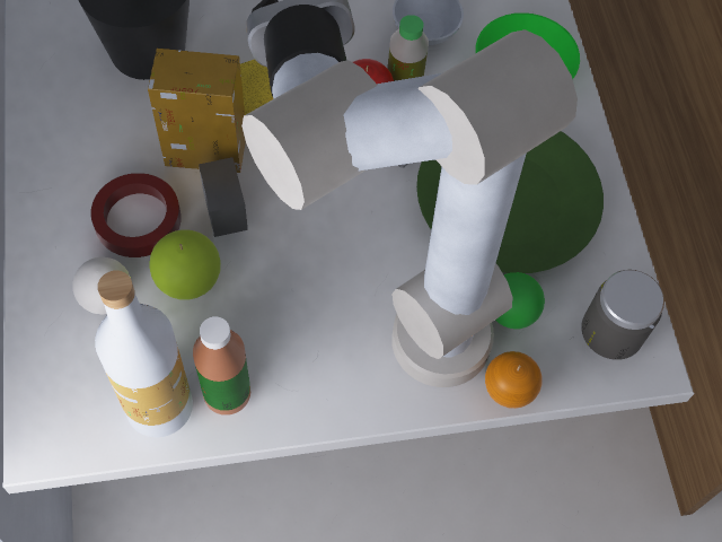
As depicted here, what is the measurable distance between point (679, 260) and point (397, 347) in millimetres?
673

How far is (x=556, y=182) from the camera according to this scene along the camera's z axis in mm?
1340

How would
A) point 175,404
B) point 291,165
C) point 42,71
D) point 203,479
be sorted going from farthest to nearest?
point 203,479, point 42,71, point 175,404, point 291,165

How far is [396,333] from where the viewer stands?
1.200 metres

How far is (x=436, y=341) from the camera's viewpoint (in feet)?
3.612

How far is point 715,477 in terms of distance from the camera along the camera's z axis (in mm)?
1628

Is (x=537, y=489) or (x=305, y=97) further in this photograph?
(x=537, y=489)

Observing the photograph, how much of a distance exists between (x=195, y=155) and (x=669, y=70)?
2.541ft

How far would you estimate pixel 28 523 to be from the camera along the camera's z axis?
143.2 centimetres

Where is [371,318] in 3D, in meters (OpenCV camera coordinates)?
(0.013, 0.057, 1.245)

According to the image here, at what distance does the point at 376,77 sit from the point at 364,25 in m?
0.158

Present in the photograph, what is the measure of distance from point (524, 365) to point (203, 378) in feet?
1.158

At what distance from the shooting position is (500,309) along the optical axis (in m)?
1.120

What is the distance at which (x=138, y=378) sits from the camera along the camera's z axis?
1.012 m

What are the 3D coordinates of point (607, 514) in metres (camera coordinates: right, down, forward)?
(0.421, 0.415, 1.783)

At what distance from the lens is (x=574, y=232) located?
129.6cm

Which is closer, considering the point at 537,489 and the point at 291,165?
the point at 291,165

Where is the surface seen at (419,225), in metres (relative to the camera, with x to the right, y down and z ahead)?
(0.073, -0.057, 1.308)

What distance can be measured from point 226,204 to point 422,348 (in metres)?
0.294

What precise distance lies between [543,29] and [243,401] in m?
0.672

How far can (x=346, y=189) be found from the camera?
132.8cm

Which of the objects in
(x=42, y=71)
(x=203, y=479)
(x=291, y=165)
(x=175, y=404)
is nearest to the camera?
(x=291, y=165)
